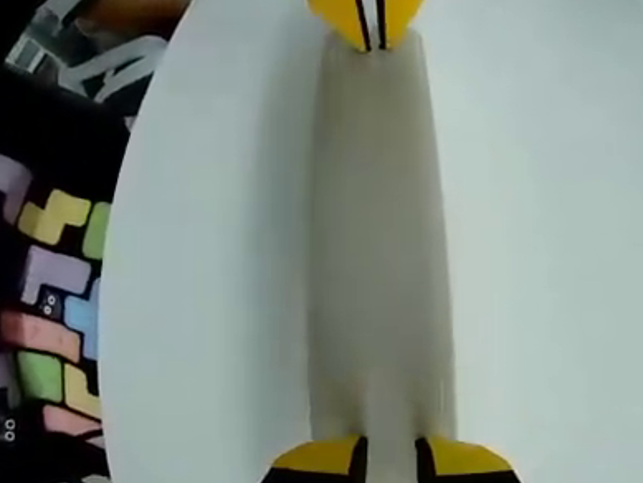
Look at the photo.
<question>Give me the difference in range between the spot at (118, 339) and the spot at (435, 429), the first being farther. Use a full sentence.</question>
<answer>In this image, the spot at (118, 339) is behind the spot at (435, 429) by roughly 6.1 cm.</answer>
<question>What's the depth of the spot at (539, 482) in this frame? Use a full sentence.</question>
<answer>Looking through the camera, the spot at (539, 482) is about 11.2 cm away.</answer>
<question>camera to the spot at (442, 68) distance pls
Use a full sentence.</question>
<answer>Relative to the camera, the spot at (442, 68) sits at a depth of 18.9 cm.</answer>
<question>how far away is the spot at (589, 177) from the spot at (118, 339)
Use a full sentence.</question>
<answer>The vector from the spot at (118, 339) to the spot at (589, 177) has a length of 28.7 cm.</answer>
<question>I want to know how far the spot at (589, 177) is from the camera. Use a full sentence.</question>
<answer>As far as I can tell, the spot at (589, 177) is 15.1 cm from the camera.</answer>
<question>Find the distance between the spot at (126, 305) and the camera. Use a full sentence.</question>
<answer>The distance from the camera to the spot at (126, 305) is 18.1 cm.</answer>
